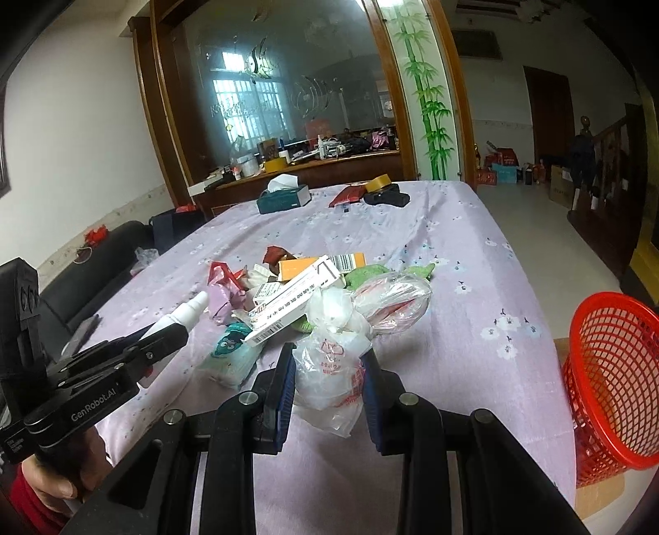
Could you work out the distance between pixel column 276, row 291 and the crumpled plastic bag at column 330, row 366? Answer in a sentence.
The 3D distance between pixel column 276, row 291 and the crumpled plastic bag at column 330, row 366 comes to 17.9 cm.
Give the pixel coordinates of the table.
column 474, row 329
